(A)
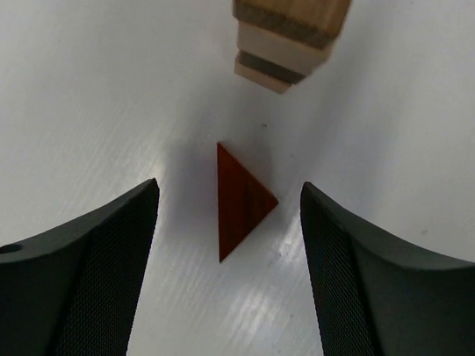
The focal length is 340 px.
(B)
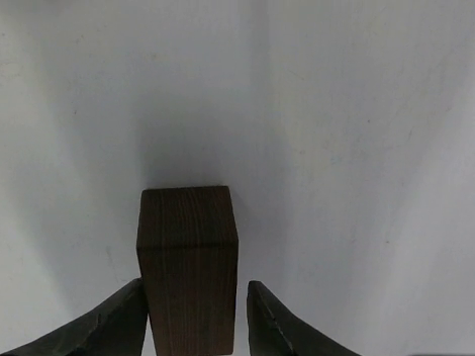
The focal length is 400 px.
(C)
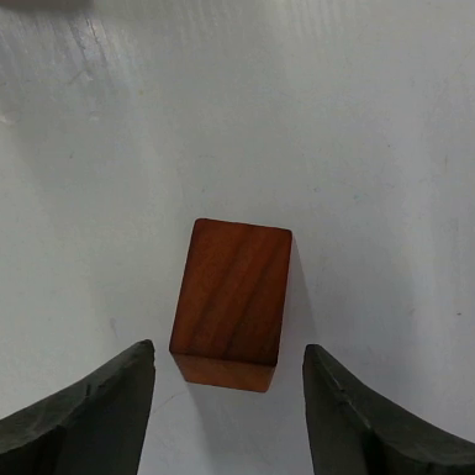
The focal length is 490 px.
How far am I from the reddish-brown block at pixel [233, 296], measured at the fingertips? About 2.1 cm
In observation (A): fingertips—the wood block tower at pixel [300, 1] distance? About 8.5 cm
